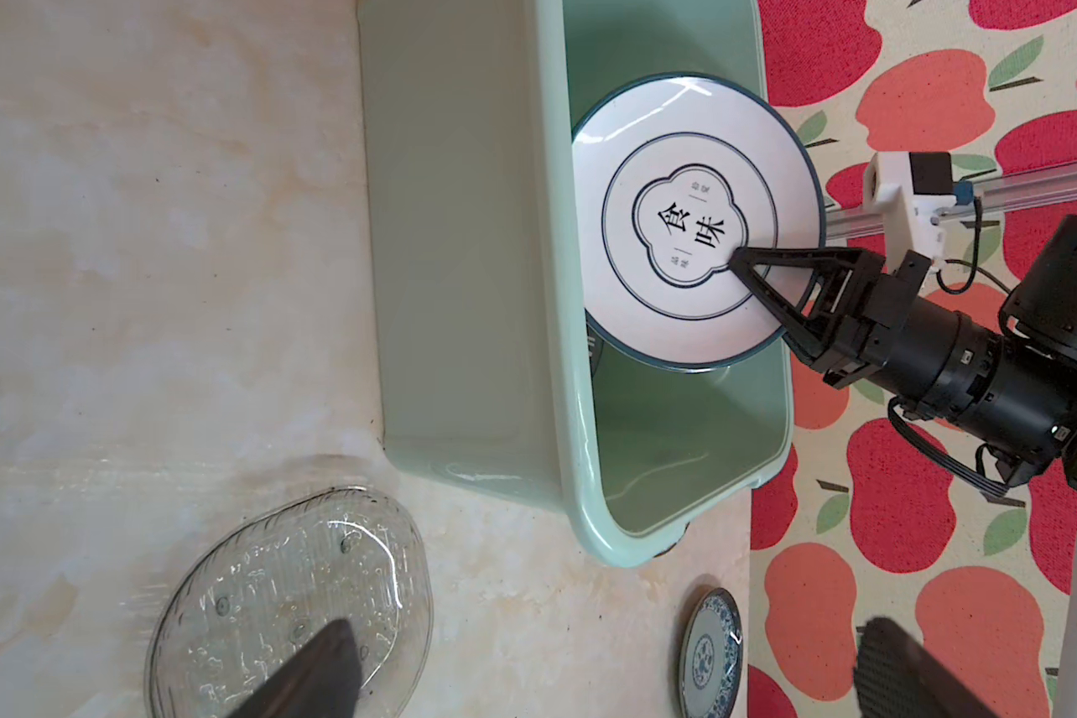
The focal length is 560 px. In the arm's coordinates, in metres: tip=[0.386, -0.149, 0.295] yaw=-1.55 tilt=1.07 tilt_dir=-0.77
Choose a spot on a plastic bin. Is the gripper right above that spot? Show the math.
Plastic bin: pixel (469, 59)
Going straight down, the gripper lands at: (125, 520)
Gap right in the image ≈ 0.078 m
Gap up in the image ≈ 0.211 m
Image right, in the arm's axes = (cos(yaw), sin(yaw)) = (cos(-1.55), sin(-1.55)) = (0.021, -1.000)
Image up, in the arm's axes = (-sin(yaw), cos(yaw)) = (1.000, 0.021)
Move = gap right × image right + gap up × image up = 0.078 × (0.021, -1.000) + 0.211 × (1.000, 0.021) = (0.213, -0.074) m
New position = tip + move = (0.386, -0.149) + (0.213, -0.074) = (0.599, -0.223) m
Length of the move = √(0.213² + (-0.074)²) = 0.225 m
Lined up (within 0.02 m)? 0.225 ≥ 0.02, so no
